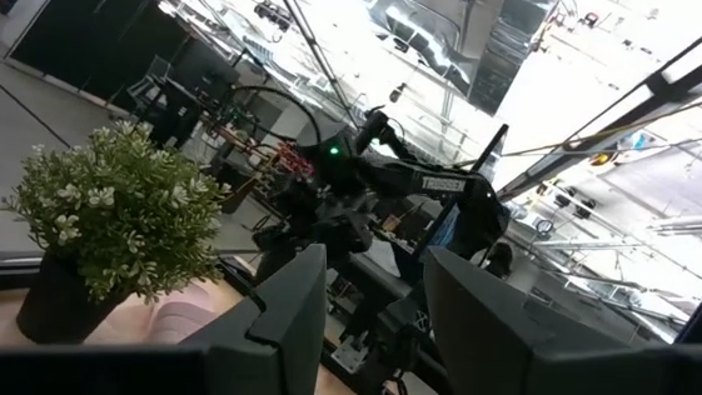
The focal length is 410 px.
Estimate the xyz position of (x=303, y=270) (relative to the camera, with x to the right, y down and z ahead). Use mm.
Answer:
(-10, 16, 87)

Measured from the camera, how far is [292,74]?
15.258 ft

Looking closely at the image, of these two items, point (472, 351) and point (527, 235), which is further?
point (527, 235)

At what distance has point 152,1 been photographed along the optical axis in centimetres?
397.2

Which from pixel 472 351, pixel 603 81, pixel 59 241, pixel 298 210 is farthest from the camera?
pixel 603 81

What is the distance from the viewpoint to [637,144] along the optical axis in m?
3.268

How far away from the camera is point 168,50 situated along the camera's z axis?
4175 mm

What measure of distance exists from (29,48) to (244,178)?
228.5cm

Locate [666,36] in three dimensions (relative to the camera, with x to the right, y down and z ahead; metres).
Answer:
(1.861, -0.950, 2.406)

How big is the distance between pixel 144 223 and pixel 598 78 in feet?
11.134

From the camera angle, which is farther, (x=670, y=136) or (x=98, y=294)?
(x=670, y=136)

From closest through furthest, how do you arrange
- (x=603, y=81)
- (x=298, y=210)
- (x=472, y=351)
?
(x=472, y=351) → (x=298, y=210) → (x=603, y=81)

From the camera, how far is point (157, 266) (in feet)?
1.158

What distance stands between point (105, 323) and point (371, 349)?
53.6 cm

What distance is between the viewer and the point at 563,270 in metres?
4.553

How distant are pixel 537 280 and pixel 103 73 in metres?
5.125

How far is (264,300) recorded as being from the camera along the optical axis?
7.2cm

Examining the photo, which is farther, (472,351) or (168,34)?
(168,34)

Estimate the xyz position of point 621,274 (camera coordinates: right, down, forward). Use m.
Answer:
(2.874, 0.820, 4.364)

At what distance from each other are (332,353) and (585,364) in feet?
2.618

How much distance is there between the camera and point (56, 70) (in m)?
3.762

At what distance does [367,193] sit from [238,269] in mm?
477

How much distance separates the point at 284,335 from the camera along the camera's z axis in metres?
0.060
